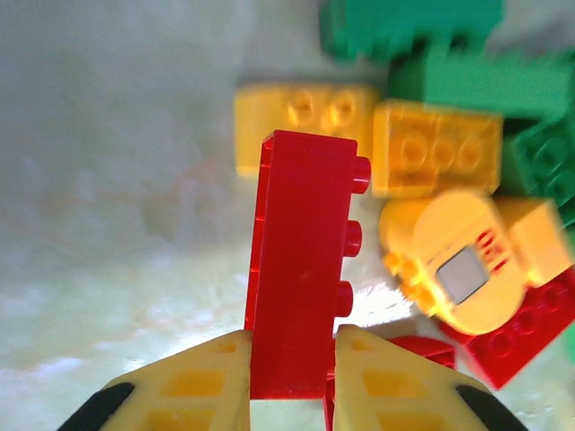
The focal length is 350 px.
Width-wise, the orange-yellow brick near x=432, y=150 comes in at 32mm.
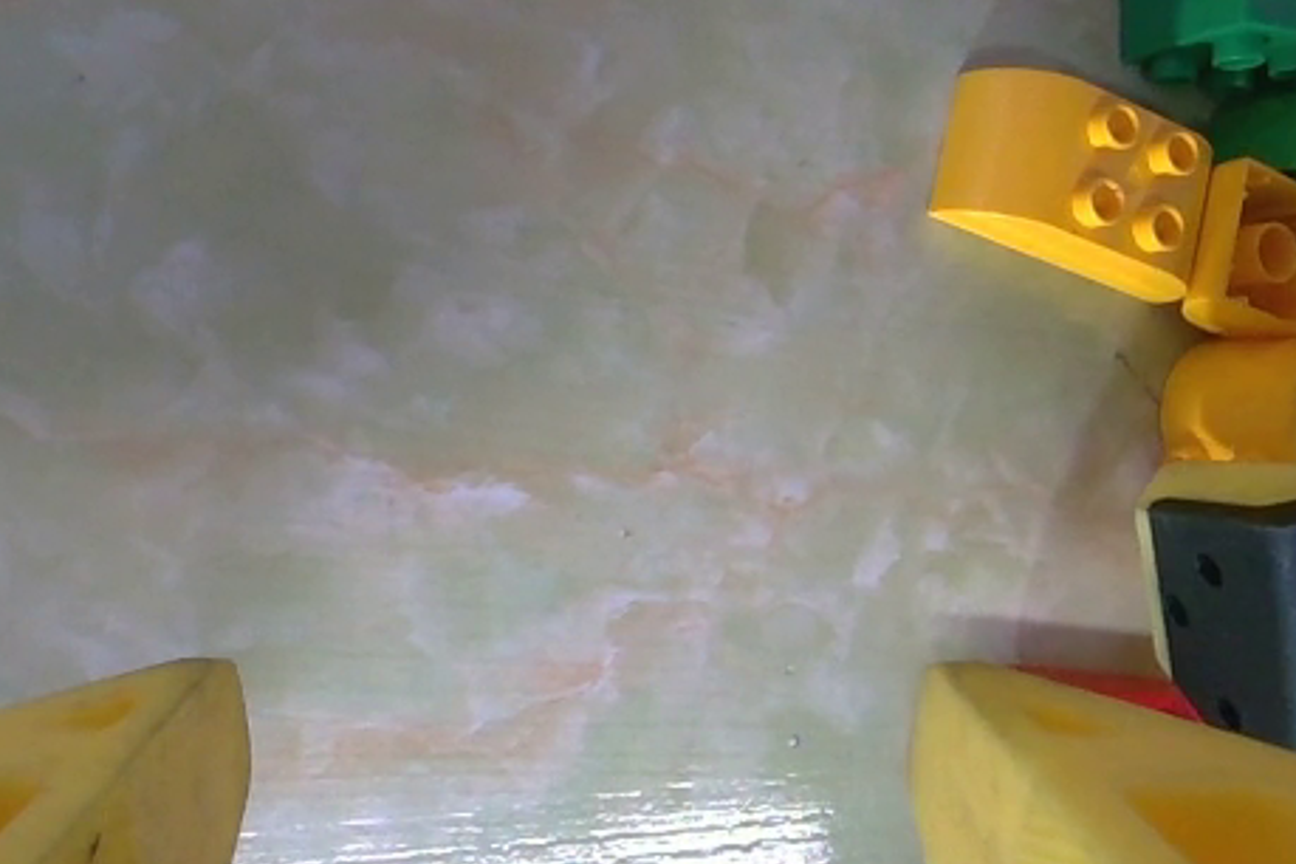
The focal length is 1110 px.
Width-wise, the yellow lego near x=1063, y=173 comes in at 35mm.
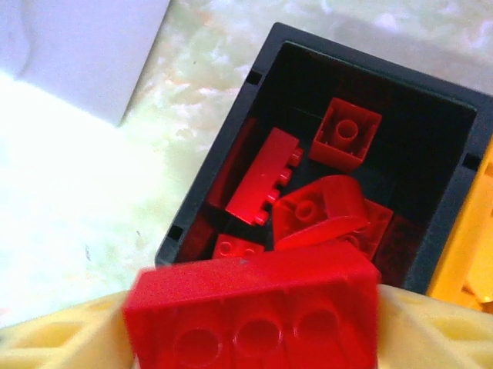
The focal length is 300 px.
Width-wise, the red lego near x=348, y=128 comes in at 31mm.
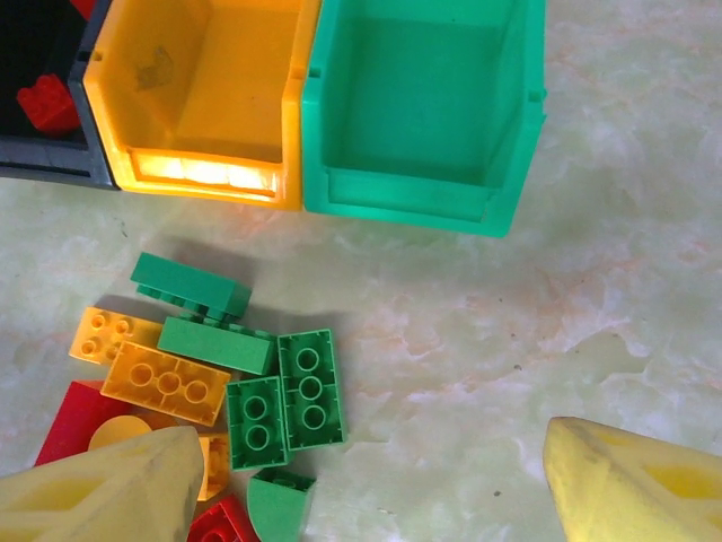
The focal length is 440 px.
Width-wise, the green brick near x=214, y=296 comes in at 23mm.
